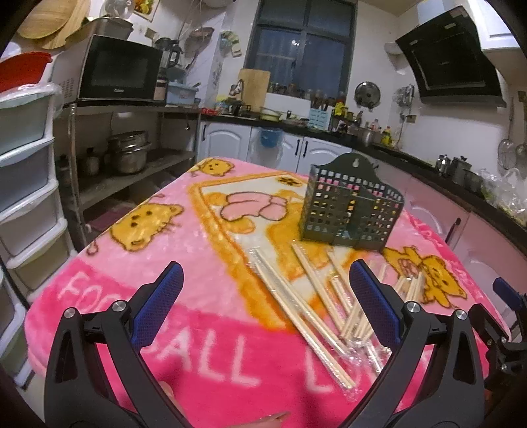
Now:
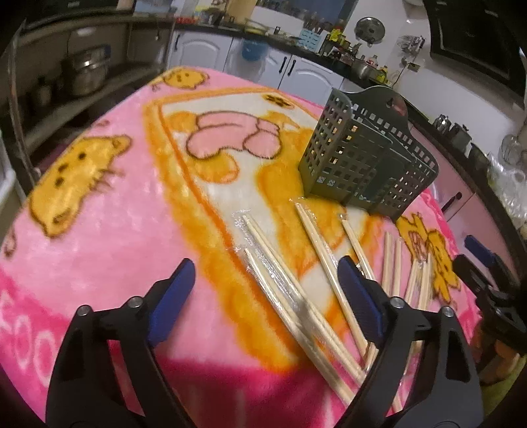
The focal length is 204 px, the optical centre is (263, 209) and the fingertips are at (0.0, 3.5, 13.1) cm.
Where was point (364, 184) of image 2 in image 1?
[343, 225]
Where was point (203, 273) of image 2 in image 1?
[228, 273]
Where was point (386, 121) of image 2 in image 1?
[357, 177]
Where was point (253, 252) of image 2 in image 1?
[260, 266]
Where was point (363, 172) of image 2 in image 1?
[339, 216]
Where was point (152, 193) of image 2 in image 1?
[200, 236]
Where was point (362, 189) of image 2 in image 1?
[342, 230]
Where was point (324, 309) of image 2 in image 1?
[308, 300]
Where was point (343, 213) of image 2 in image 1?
[330, 249]
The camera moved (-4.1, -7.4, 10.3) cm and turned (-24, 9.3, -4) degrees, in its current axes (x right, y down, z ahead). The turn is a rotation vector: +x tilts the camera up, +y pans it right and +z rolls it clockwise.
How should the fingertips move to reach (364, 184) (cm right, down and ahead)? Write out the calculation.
Match in image 1: (343, 225)
Lens distortion: too large to triangulate
Depth by eye ≈ 22.8 cm
Right of the camera ≈ 12.5 cm
Down from the camera ≈ -3.2 cm
From the fingertips = (right, down, depth) − fingertips = (12.5, -3.2, 22.8) − (0.0, 3.5, 13.1) = (12.5, -6.7, 9.7) cm
Between the fingers? no
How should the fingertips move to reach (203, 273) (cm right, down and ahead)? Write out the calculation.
Match in image 1: (228, 273)
Lens distortion: small
Without the rotation = (228, 273) rotated by (24, -9.3, 4) degrees = (193, 182)
Parallax in y = 182 − 273 = -91 px
Pixels from centre = 182 − 209 = -27 px
Depth = (focal length × move down − pixels from centre × move ahead) / parallax = (204 × (-7.4) − (-27) × 10.3) / (-91) = (-1509.6 − (-278.1)) / (-91) = -1231.5 / (-91) = 13.5 cm
Right of the camera ≈ -4.3 cm
Down from the camera ≈ 4.5 cm
From the fingertips = (right, down, depth) − fingertips = (-4.3, 4.5, 13.5) − (0.0, 3.5, 13.1) = (-4.3, 1.0, 0.4) cm
Between the fingers? maybe
